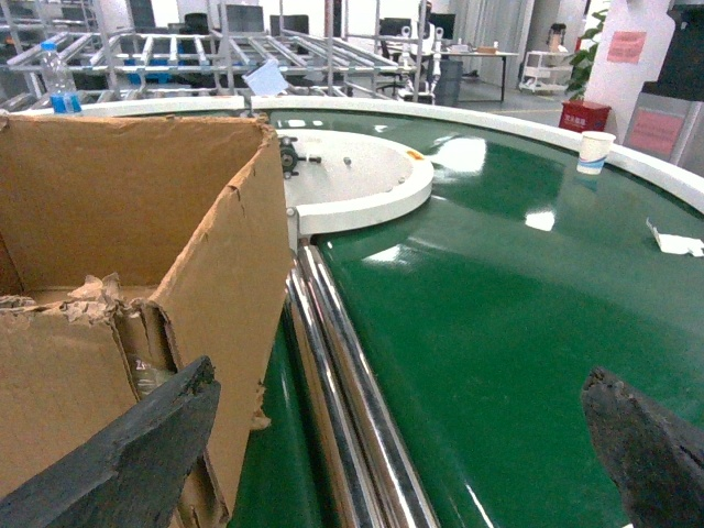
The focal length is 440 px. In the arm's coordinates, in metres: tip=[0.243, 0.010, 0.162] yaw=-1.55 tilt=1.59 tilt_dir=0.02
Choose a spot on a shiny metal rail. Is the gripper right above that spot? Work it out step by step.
Shiny metal rail: at (407, 506)
Spot straight below the gripper: below the picture
Offset right in the picture ~ 0.029 m
Offset up in the picture ~ 0.110 m
Picture right, in the arm's axes = (cos(yaw), sin(yaw)) = (cos(-1.55), sin(-1.55)) = (0.021, -1.000)
Picture up, in the arm's axes = (-sin(yaw), cos(yaw)) = (1.000, 0.021)
Move = offset right * picture right + offset up * picture up = 0.029 * (0.021, -1.000) + 0.110 * (1.000, 0.021) = (0.111, -0.027) m
Target = tip + move = (0.243, 0.010) + (0.111, -0.027) = (0.354, -0.017) m
Length of the move = sqrt(0.111**2 + (-0.027)**2) = 0.114 m
Lined up (within 0.02 m)? 0.114 >= 0.02, so no
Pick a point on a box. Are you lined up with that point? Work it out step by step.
Box: at (167, 202)
Spot straight below the gripper: below the picture
Offset right in the picture ~ -0.213 m
Offset up in the picture ~ 0.361 m
Picture right, in the arm's axes = (cos(yaw), sin(yaw)) = (cos(-1.55), sin(-1.55)) = (0.021, -1.000)
Picture up, in the arm's axes = (-sin(yaw), cos(yaw)) = (1.000, 0.021)
Move = offset right * picture right + offset up * picture up = -0.213 * (0.021, -1.000) + 0.361 * (1.000, 0.021) = (0.357, 0.221) m
Target = tip + move = (0.243, 0.010) + (0.357, 0.221) = (0.600, 0.231) m
Length of the move = sqrt(0.357**2 + 0.221**2) = 0.420 m
Lined up (within 0.02 m)? 0.420 >= 0.02, so no
